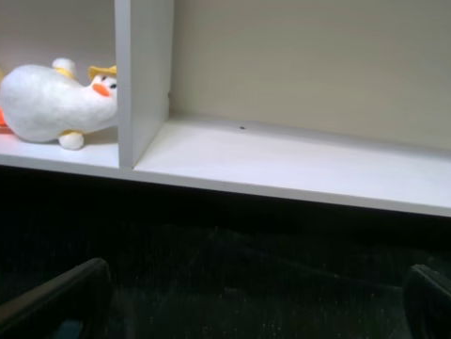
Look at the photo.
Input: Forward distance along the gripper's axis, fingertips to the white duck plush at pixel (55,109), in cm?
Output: 21.0
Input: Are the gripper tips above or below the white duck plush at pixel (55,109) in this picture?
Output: below
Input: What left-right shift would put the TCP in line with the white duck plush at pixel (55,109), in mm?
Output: 198 left
